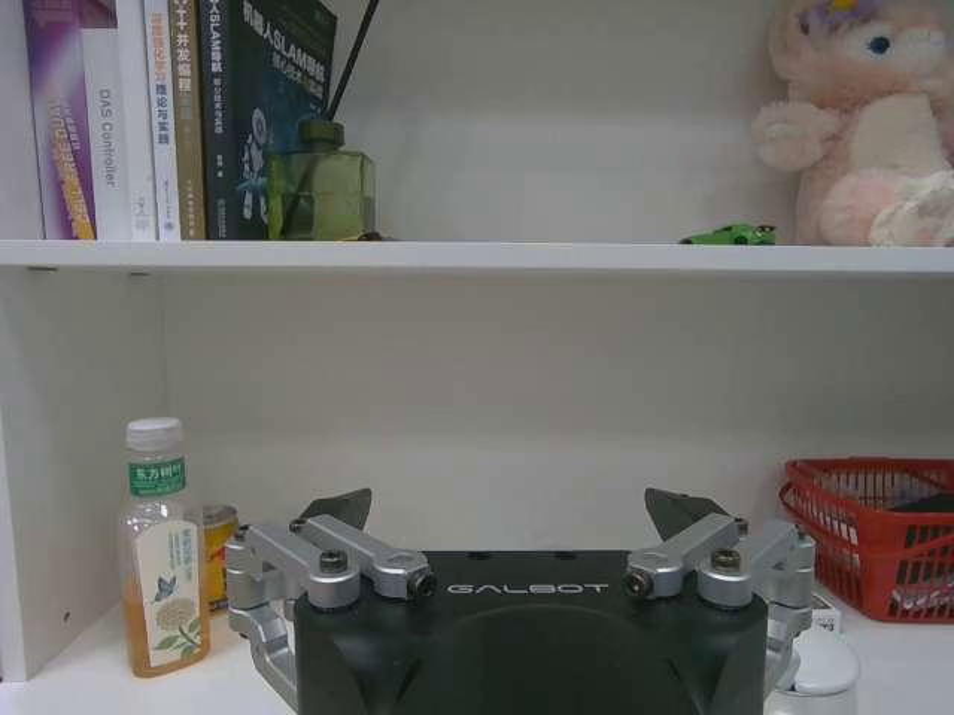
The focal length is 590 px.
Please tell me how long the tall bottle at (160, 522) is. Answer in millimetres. Around 208 mm, longest side.
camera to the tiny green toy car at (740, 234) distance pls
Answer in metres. 0.499 m.
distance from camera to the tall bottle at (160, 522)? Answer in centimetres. It's 46.3 cm away.
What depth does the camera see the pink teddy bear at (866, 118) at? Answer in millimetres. Roughly 557 mm from the viewpoint.
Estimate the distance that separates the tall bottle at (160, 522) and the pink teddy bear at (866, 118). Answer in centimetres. It's about 72.7 cm.
